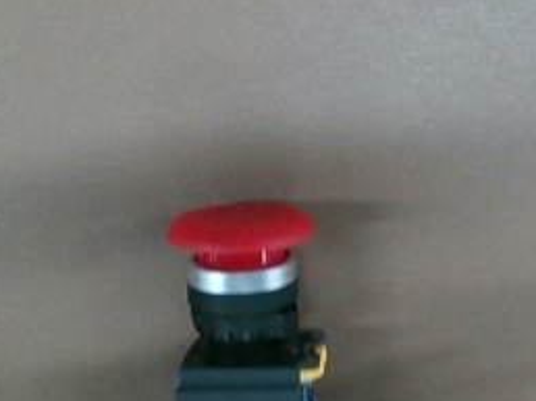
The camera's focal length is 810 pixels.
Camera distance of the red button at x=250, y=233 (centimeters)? about 21.2 cm
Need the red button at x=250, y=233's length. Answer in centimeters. about 3.7 cm
